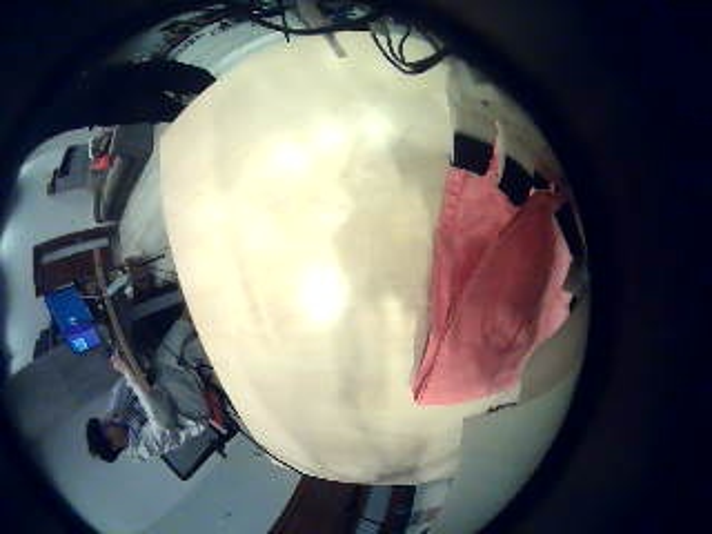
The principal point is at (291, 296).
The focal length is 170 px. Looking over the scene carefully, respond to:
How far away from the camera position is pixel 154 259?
3.422 ft

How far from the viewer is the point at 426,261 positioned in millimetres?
91

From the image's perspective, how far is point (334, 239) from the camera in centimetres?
11.4

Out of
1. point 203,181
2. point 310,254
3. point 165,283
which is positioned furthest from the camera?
point 165,283

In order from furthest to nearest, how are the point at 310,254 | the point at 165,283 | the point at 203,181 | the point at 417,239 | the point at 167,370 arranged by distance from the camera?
1. the point at 165,283
2. the point at 167,370
3. the point at 203,181
4. the point at 310,254
5. the point at 417,239

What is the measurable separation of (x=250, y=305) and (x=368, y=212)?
0.442 ft

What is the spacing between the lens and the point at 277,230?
0.13 m

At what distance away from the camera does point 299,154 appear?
0.340 ft

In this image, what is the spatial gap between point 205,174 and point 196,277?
0.12m

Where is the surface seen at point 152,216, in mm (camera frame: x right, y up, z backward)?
(-1668, 958, -1509)

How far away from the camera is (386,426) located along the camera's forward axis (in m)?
0.14

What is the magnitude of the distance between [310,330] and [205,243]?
0.484ft

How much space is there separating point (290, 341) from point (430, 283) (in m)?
0.13

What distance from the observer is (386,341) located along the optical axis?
119 mm

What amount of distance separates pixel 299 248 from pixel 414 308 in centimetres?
9.8

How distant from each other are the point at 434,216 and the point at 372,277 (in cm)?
6.1

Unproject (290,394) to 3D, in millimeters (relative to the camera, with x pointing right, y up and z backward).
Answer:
(-1, -122, -186)

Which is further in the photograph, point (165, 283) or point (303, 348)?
point (165, 283)

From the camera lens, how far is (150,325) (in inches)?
40.23

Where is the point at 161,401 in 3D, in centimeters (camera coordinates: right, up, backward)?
(-66.9, -54.7, -62.3)

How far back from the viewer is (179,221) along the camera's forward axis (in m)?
0.18

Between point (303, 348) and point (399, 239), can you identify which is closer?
point (399, 239)

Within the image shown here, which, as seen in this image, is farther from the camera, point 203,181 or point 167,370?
point 167,370
